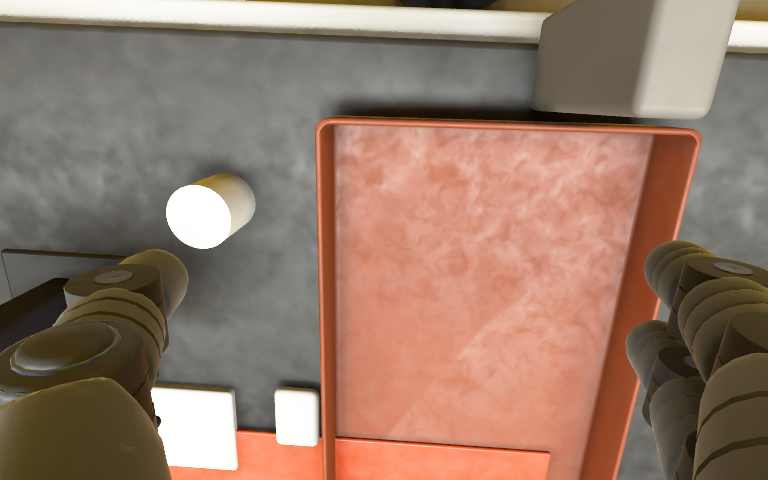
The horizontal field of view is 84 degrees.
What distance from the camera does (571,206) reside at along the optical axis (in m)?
0.646

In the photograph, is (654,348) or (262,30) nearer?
(654,348)

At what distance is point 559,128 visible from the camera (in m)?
0.523

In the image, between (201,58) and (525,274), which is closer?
(201,58)

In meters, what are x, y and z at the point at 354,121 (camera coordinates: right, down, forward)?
(-0.037, -0.149, 0.532)

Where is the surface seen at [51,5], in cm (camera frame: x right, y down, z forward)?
(-51.3, -36.2, 65.5)

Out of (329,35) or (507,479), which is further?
(507,479)

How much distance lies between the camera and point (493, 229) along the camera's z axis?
663 millimetres

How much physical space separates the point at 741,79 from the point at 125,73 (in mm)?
875

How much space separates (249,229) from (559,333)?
543 millimetres

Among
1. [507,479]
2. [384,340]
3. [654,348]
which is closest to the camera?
[654,348]

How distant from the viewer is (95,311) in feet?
0.340

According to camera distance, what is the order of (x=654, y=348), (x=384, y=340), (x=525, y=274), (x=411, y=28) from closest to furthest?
(x=654, y=348) → (x=411, y=28) → (x=525, y=274) → (x=384, y=340)

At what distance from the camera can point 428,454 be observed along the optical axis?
79.4cm

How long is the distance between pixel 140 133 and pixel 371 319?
46.7 cm

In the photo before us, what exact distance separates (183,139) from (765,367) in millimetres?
709

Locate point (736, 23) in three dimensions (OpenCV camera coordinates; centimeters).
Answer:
(51.5, -31.6, 61.9)

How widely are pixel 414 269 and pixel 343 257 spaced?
4.61 inches

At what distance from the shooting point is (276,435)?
0.779 metres

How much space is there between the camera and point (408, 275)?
0.694m

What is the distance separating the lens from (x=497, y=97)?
1.998 feet

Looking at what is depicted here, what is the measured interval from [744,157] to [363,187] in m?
0.559

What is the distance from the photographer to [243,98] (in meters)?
0.626
